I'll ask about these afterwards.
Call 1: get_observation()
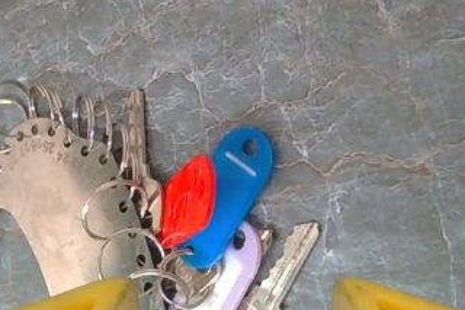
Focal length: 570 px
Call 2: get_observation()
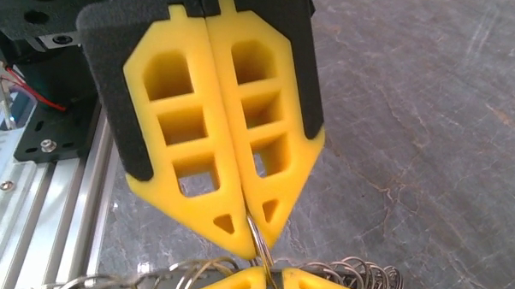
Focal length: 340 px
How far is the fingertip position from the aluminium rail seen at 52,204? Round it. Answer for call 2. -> 11 inches
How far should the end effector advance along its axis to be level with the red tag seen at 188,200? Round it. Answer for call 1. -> 3 inches
